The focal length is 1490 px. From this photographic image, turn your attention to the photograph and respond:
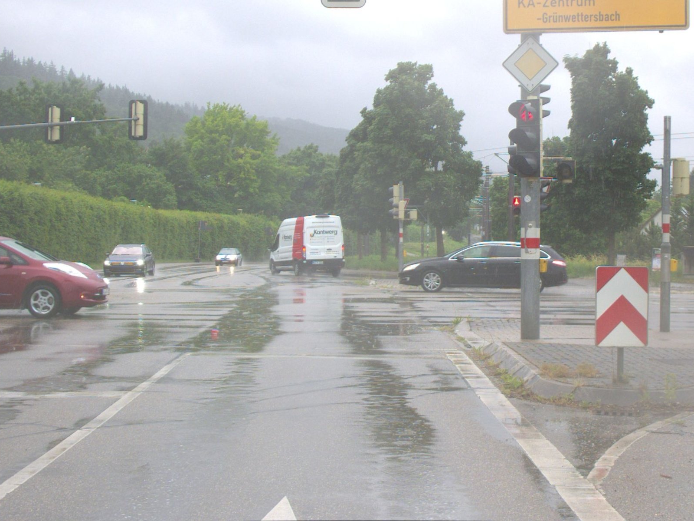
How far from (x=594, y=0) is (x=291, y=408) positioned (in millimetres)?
9896

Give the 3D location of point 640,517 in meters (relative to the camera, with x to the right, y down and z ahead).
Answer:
(1.60, 1.39, 8.09)

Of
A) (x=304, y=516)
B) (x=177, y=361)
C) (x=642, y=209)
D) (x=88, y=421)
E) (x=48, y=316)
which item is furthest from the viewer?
(x=642, y=209)

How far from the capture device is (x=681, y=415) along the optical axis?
13.5 m

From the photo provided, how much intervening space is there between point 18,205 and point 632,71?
2763 centimetres

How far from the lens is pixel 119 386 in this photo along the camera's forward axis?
14.7m

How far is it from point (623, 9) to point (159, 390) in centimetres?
968

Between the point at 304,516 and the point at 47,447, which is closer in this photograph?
the point at 304,516

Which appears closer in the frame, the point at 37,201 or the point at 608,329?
the point at 608,329

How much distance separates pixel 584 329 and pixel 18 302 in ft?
51.5

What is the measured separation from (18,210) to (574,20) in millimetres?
48892

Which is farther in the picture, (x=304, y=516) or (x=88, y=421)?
(x=88, y=421)

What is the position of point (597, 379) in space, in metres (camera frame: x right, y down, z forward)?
(2.38, 1.12, 14.10)

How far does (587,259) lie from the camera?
1399 centimetres

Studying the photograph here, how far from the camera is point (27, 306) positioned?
27.4m

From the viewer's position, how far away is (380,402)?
1383 cm

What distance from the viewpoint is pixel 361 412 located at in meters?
13.0

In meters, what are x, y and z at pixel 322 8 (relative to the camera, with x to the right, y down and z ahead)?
(-0.35, -3.57, 21.17)

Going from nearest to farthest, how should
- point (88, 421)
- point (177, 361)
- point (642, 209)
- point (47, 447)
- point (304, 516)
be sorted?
point (304, 516) < point (47, 447) < point (88, 421) < point (177, 361) < point (642, 209)

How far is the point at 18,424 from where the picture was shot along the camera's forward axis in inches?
463

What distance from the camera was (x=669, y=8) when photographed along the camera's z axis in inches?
815

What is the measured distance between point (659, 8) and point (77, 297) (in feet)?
40.0

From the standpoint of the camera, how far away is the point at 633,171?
5889cm
